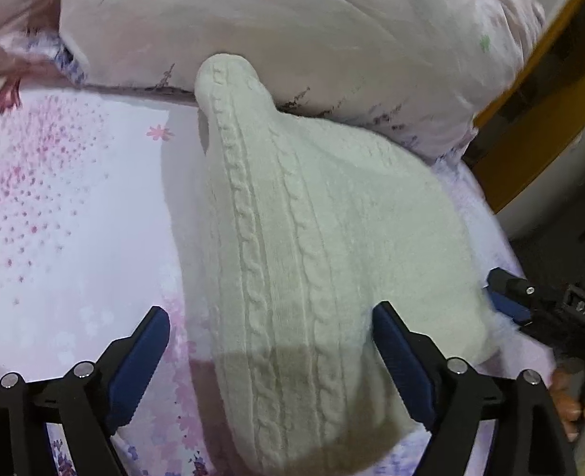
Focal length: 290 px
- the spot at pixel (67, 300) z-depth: 10.1cm
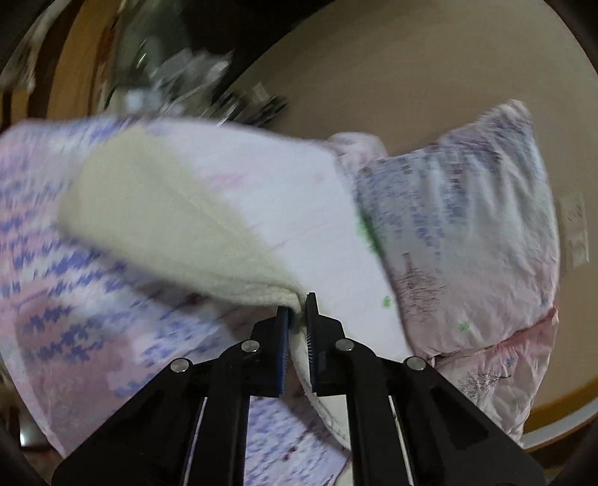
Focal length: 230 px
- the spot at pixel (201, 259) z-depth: 11.9cm
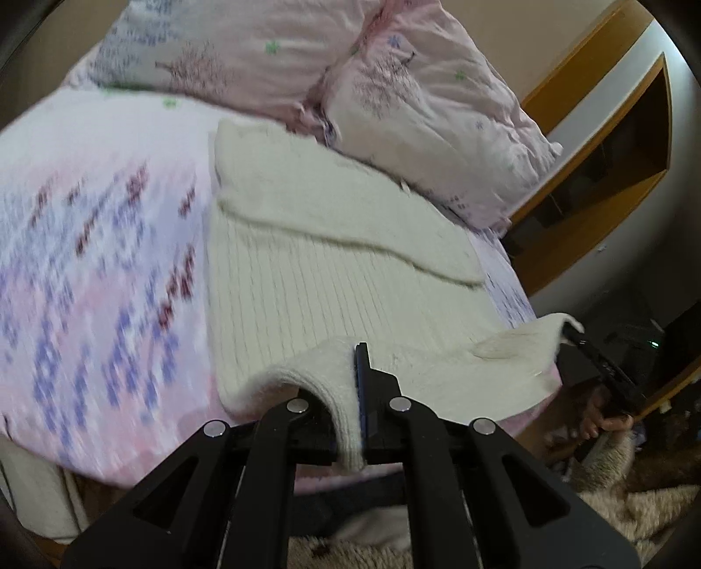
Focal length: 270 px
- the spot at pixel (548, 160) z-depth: 48.7cm
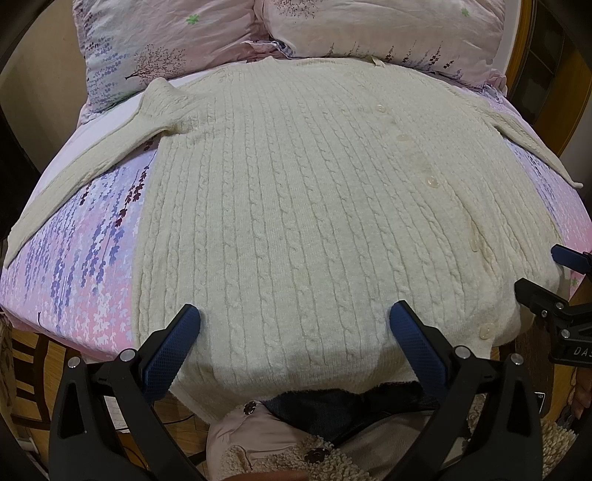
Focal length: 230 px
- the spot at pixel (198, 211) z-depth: 14.1cm
